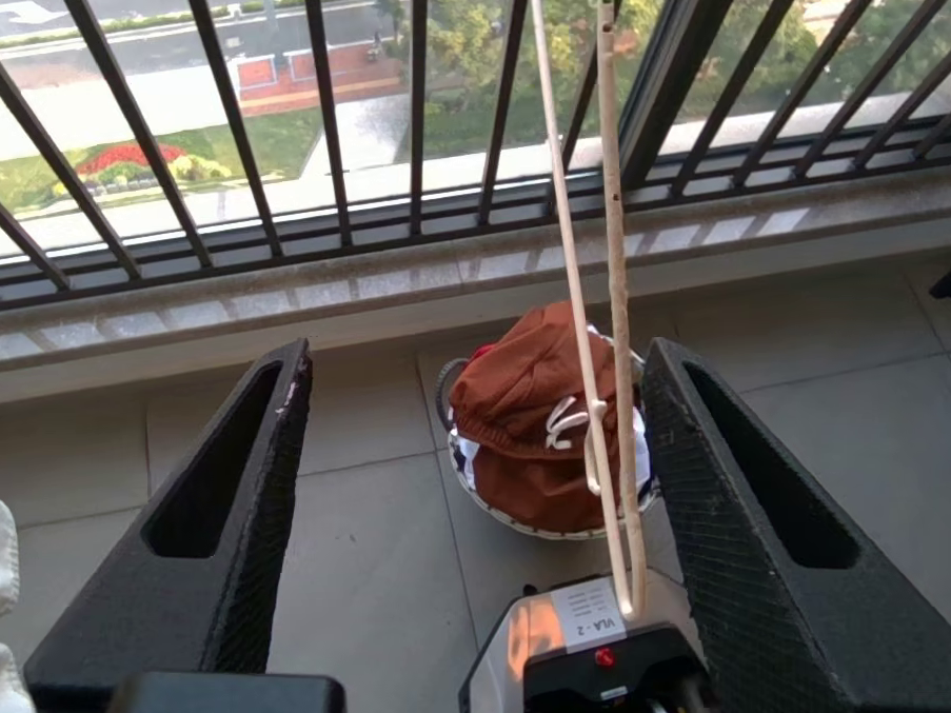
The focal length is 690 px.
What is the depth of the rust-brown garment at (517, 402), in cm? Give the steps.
Physical size ≈ 29.8 cm
Opposite edges: (507, 334), (537, 527)
Size in pixels = √((537 − 507)² + (527 − 334)²) = 195 px
Distance from the camera = focal length × physical size ÷ size in pixels = 690 × 29.8 ÷ 195 = 105.4 cm
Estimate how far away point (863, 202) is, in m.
1.396
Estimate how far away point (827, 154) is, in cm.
135.9
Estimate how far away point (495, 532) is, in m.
1.430
